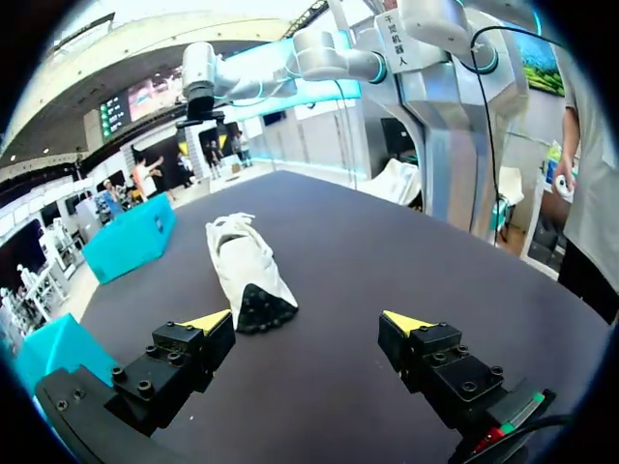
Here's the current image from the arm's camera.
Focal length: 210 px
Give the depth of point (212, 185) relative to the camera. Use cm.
550 centimeters
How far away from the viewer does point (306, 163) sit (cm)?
500 centimeters
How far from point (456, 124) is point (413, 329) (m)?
0.67 meters
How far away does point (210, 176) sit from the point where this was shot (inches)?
232 inches
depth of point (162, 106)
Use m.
3.85 meters
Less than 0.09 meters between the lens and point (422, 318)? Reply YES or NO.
NO
